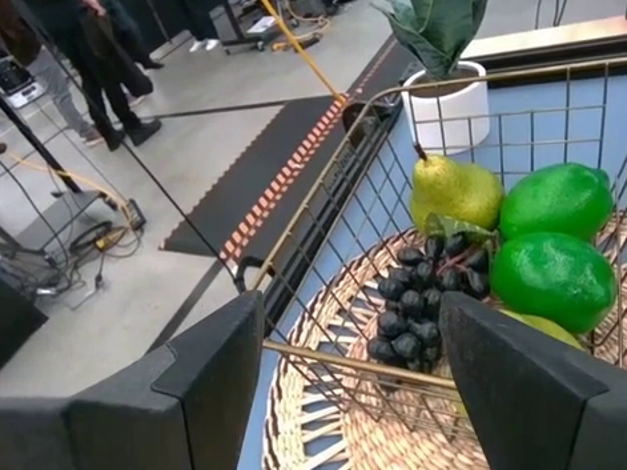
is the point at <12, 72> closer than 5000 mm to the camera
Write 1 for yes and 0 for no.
1
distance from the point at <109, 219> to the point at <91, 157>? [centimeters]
113 cm
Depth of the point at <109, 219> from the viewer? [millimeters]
2649 mm
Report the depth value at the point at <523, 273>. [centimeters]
28 cm
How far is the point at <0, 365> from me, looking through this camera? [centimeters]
200 cm
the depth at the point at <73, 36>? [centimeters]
291 cm
